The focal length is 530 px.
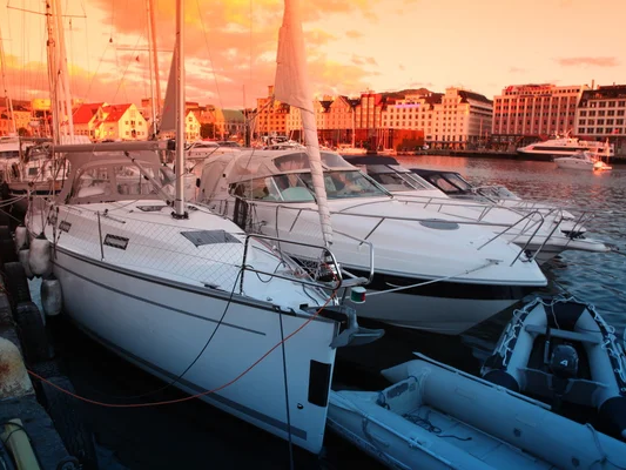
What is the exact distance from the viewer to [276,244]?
29.6 feet

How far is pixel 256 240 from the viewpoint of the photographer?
766cm

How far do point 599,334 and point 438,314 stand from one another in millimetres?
2180

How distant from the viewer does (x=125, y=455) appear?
5623 millimetres

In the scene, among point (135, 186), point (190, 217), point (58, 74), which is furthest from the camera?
point (58, 74)

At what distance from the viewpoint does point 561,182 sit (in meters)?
43.8

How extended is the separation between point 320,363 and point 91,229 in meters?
4.42

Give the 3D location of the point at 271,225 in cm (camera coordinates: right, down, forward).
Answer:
(-73, -18, 943)

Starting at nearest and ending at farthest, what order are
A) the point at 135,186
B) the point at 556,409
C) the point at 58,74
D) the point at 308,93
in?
the point at 308,93 < the point at 556,409 < the point at 135,186 < the point at 58,74

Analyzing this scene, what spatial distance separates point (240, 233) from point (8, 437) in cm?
397

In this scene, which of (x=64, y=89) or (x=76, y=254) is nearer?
(x=76, y=254)

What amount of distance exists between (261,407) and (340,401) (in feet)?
2.89

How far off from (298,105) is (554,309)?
529 centimetres

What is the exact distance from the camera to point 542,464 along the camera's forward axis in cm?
516

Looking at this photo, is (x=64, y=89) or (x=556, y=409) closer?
(x=556, y=409)

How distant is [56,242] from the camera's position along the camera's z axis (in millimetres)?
7984

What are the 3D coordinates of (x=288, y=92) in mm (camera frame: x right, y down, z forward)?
(-230, -1328, 4969)

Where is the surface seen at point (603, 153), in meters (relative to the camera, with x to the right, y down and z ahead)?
(41.93, -11.80, 77.14)

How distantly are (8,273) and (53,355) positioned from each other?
2.31 m

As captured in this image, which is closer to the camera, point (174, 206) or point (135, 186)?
point (174, 206)

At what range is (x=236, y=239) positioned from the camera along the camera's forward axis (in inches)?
276

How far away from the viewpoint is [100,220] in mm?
7730

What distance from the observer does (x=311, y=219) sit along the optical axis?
8.89 metres
